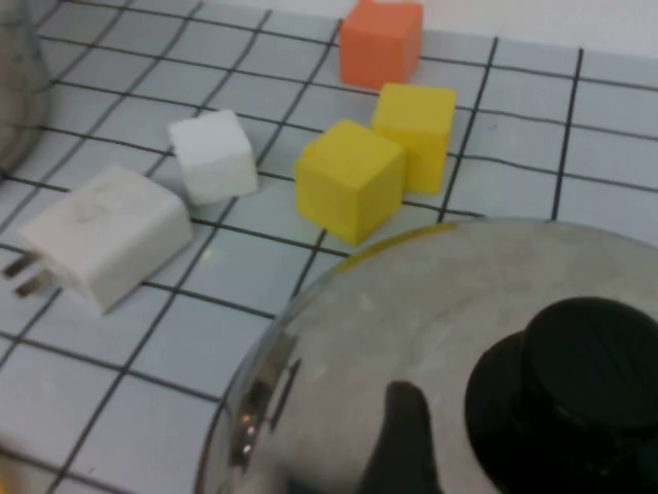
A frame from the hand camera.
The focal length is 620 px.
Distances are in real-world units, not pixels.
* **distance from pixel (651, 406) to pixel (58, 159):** 28.7 cm
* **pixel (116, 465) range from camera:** 21.0 cm
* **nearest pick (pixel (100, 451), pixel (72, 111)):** pixel (100, 451)
